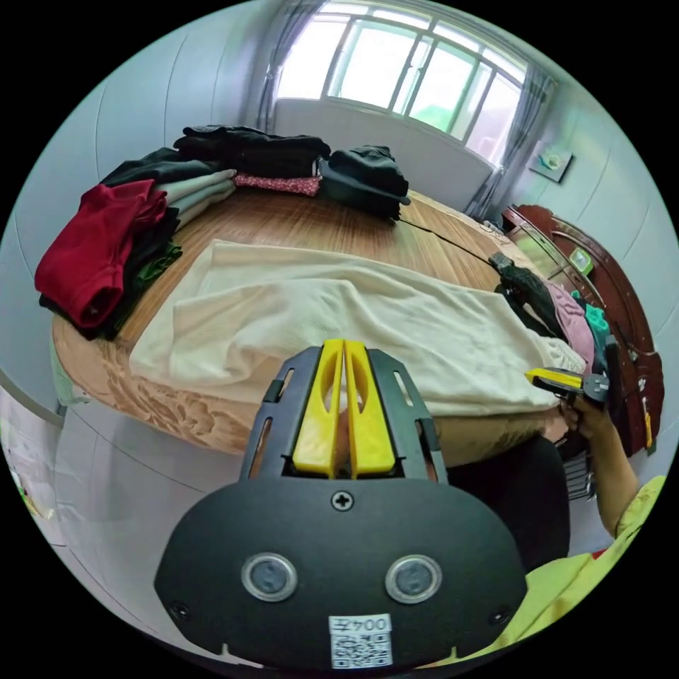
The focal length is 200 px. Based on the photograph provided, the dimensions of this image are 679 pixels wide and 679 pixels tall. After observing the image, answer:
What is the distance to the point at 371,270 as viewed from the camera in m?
0.364

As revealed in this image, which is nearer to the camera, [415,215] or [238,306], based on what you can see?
[238,306]

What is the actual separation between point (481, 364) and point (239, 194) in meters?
0.886

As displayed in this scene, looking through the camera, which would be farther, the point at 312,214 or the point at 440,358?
the point at 312,214

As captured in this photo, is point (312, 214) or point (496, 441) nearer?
point (496, 441)

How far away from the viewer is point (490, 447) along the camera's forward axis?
0.307 meters

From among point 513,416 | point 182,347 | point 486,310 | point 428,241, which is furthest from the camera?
point 428,241

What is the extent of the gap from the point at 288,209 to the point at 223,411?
1.907 feet

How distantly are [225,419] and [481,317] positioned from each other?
0.547 meters

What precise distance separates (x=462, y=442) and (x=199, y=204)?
32.84 inches

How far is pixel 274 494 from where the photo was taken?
0.046 m

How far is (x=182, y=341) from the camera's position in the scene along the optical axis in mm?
212

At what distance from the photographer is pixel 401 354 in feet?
0.953

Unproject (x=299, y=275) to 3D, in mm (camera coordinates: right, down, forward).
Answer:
(-75, -124, 328)

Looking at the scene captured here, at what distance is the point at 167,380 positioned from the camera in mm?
196

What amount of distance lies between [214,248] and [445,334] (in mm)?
475

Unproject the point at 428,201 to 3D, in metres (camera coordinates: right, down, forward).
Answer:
(0.603, -1.016, 1.110)

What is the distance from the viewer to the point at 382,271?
0.373 m

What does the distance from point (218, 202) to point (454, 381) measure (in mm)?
809

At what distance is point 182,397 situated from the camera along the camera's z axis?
22.2 centimetres

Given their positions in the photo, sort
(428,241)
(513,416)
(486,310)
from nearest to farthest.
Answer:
1. (513,416)
2. (486,310)
3. (428,241)

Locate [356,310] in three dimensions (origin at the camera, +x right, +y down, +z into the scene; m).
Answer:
(0.020, -0.054, 0.295)

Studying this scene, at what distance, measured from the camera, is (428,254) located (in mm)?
572
